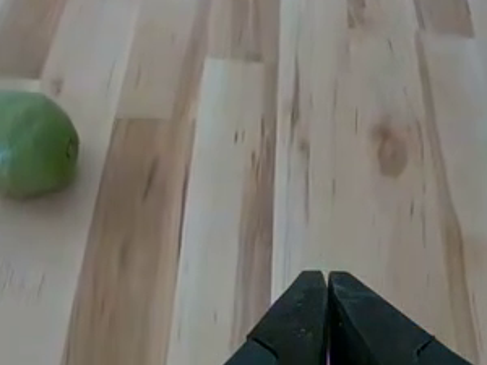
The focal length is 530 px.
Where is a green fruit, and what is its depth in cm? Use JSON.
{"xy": [10, 145], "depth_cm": 22.3}
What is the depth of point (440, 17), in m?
0.356
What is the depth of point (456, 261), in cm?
26.6
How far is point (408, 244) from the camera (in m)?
0.268
